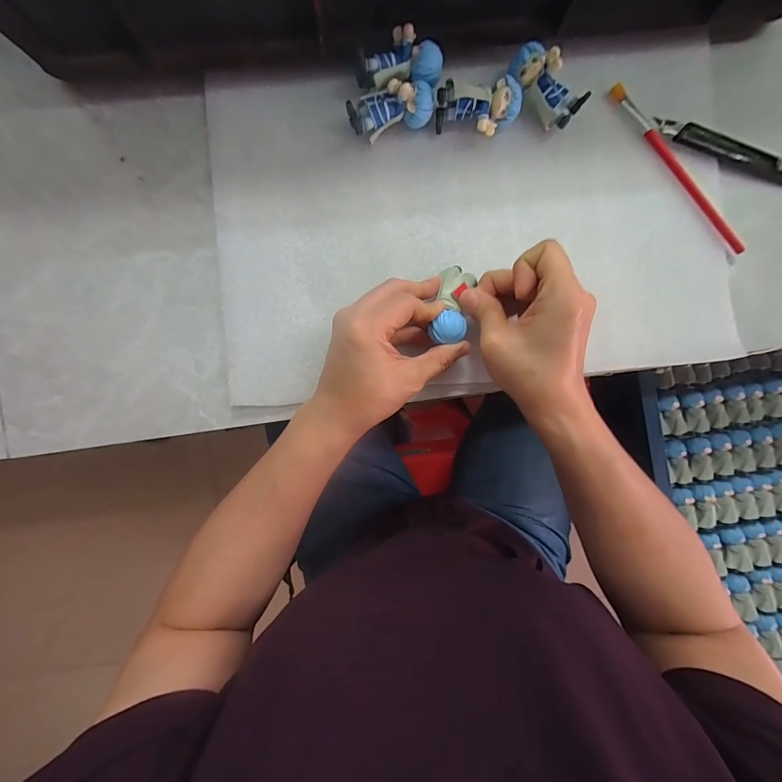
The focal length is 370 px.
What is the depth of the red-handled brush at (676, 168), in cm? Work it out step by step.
Opposite edges: (612, 86), (743, 252)
Real span across the line of sight ≈ 16.9 cm
Span in the image = √((743 - 612)² + (252 - 86)²) = 211 px
Distance from the camera = focal length × real span / span in the image = 370 × 16.9 / 211 = 29.6 cm
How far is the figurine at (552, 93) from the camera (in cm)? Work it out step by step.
Opposite edges: (520, 46), (571, 117)
Real span across the line of sight ≈ 6.5 cm
Span in the image = √((571 - 520)² + (117 - 46)²) = 87 px
Distance from the camera = focal length × real span / span in the image = 370 × 6.5 / 87 = 27.6 cm
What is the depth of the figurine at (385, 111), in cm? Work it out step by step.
Opposite edges: (349, 121), (433, 95)
Real span across the line of sight ≈ 6.5 cm
Span in the image = √((433 - 349)² + (121 - 95)²) = 88 px
Distance from the camera = focal length × real span / span in the image = 370 × 6.5 / 88 = 27.3 cm
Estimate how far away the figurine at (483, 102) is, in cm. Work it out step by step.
Opposite edges: (435, 104), (522, 104)
Real span across the line of sight ≈ 6.5 cm
Span in the image = 522 - 435 = 87 px
Distance from the camera = focal length × real span / span in the image = 370 × 6.5 / 87 = 27.6 cm
